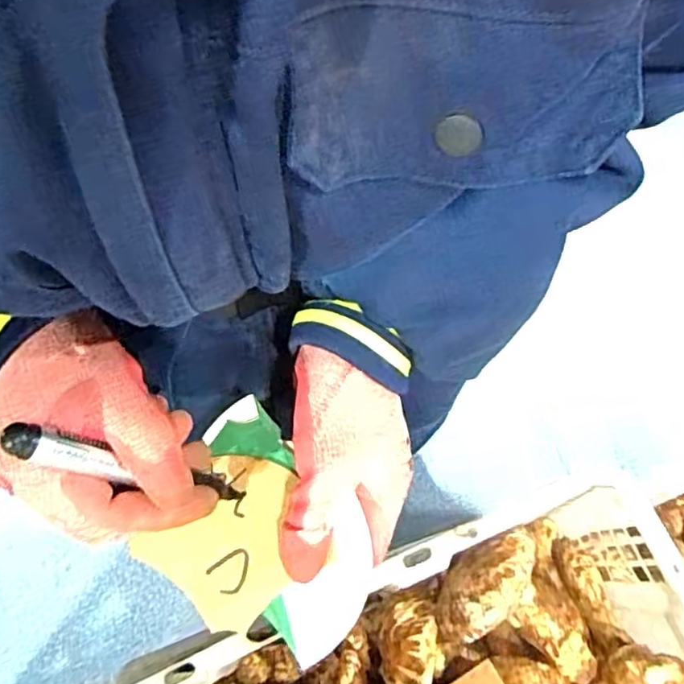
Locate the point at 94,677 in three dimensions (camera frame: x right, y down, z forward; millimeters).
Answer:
(-434, 584, 1176)

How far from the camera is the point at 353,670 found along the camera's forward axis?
0.467m

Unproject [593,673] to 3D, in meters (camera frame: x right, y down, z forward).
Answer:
(0.164, 0.214, 0.440)

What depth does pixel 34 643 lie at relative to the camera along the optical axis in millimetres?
1195

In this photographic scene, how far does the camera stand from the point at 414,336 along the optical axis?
12.09 inches

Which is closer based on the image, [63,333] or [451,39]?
[451,39]

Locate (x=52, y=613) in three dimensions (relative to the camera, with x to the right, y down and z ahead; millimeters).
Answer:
(-531, 494, 1219)

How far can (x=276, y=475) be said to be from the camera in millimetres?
346

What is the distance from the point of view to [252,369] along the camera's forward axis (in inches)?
15.76

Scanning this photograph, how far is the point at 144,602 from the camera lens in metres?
1.241

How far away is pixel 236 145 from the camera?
0.163 meters

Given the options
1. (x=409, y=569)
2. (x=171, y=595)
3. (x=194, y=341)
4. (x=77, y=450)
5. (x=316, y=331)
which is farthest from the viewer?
(x=171, y=595)

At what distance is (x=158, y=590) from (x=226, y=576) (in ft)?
3.338

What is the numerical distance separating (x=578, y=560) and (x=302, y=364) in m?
0.314

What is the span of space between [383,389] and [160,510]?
0.382ft

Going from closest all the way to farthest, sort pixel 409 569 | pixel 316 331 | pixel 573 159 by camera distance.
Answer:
pixel 573 159 < pixel 316 331 < pixel 409 569

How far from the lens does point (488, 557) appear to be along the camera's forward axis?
0.448 meters

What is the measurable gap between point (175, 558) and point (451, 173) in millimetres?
250

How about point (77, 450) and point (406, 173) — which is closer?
point (406, 173)

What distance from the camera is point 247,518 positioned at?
0.343 meters

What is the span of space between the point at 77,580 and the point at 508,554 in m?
1.046

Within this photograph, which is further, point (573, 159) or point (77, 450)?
point (77, 450)

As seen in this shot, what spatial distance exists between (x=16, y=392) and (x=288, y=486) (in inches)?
5.52
